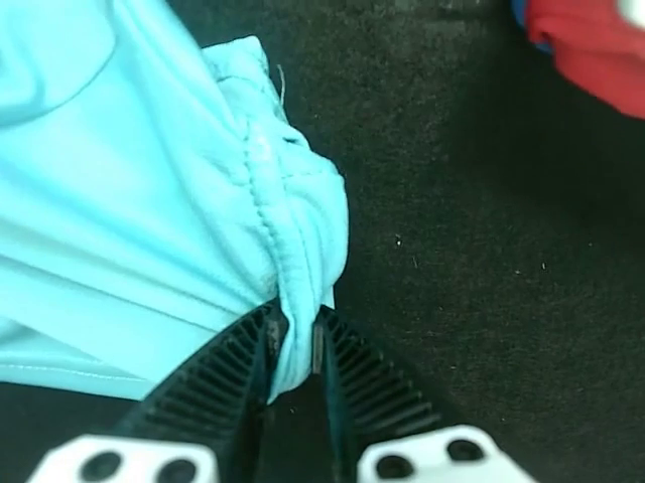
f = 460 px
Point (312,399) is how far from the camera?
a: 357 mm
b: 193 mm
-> b
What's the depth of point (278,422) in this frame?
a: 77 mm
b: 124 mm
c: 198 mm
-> c
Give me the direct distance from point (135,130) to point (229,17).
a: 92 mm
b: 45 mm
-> b
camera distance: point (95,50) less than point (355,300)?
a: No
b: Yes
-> b
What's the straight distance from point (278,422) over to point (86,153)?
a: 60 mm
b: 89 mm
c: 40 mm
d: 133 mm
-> d
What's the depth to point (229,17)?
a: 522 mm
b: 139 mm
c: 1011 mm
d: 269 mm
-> b
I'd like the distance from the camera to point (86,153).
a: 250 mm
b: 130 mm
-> b
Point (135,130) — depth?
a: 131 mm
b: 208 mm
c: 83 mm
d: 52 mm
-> a
